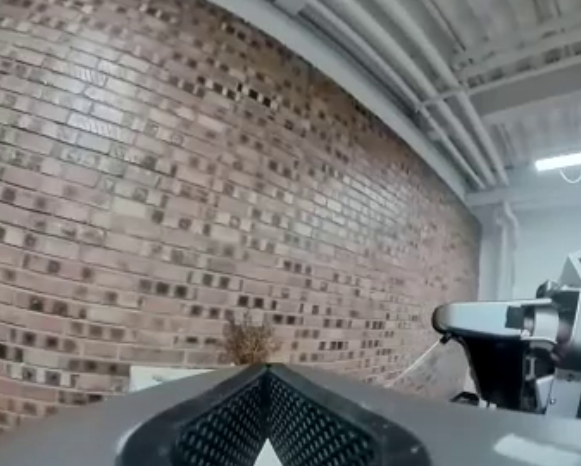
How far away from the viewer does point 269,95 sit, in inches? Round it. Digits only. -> 46
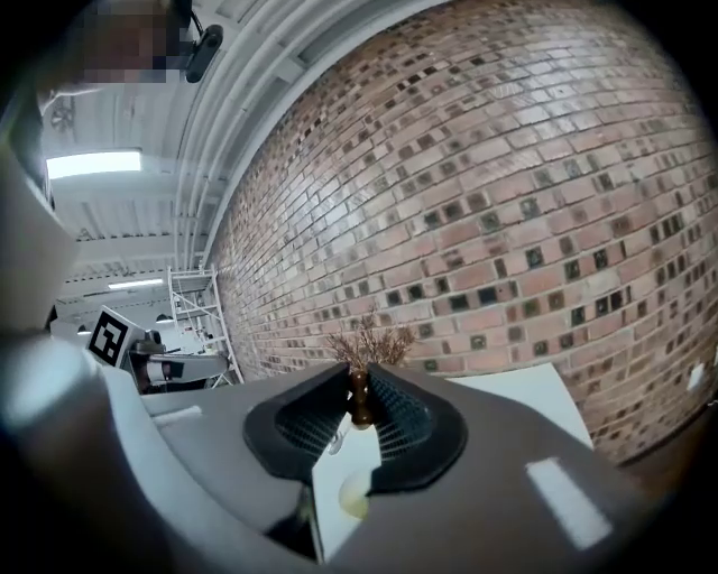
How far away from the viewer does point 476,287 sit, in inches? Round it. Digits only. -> 16
